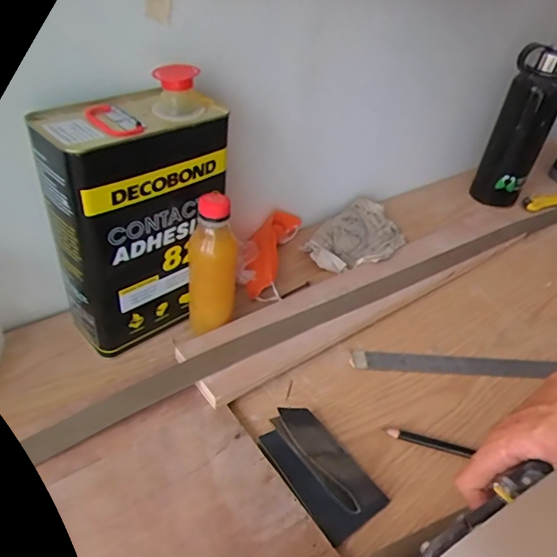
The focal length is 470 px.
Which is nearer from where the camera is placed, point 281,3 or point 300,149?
point 281,3

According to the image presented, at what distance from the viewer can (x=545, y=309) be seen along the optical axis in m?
0.66

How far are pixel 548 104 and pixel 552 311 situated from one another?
1.166 feet

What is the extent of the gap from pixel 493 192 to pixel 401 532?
2.175 feet

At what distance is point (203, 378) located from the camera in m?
0.47

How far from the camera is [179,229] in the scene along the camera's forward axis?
18.53 inches

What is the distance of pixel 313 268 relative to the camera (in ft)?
2.21

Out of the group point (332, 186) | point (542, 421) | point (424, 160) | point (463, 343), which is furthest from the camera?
point (424, 160)

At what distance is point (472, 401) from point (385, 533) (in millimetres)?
188

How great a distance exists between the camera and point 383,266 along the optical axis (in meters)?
0.65

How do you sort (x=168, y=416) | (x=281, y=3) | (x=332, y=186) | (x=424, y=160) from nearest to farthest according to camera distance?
(x=168, y=416), (x=281, y=3), (x=332, y=186), (x=424, y=160)

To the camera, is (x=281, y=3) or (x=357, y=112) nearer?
(x=281, y=3)

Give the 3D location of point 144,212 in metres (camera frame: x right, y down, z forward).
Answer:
(-0.123, -0.061, 0.429)

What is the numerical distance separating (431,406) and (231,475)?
228 mm

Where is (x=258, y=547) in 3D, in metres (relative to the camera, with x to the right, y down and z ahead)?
(-0.016, 0.214, 0.372)

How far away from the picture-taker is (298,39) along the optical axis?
544mm

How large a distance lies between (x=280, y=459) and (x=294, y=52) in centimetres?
45.1

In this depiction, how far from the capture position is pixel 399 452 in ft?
1.51

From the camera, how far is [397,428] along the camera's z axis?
480 millimetres

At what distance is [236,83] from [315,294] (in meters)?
0.26

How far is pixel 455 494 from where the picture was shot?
1.416 feet

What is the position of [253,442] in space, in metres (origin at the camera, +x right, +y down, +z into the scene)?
(-0.023, 0.155, 0.442)

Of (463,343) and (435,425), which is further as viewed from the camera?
(463,343)
